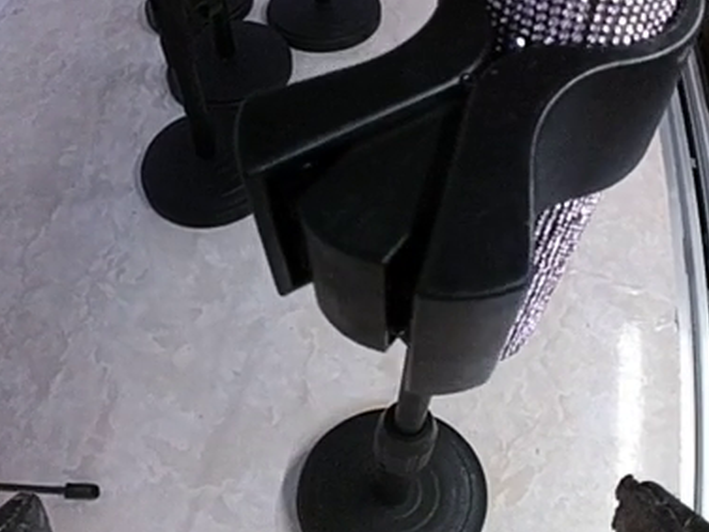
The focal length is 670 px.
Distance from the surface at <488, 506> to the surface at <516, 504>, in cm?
Around 1.7 cm.
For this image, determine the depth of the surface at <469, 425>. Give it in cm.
It's 40.7 cm away.
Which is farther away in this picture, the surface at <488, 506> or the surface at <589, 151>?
Looks like the surface at <488, 506>.
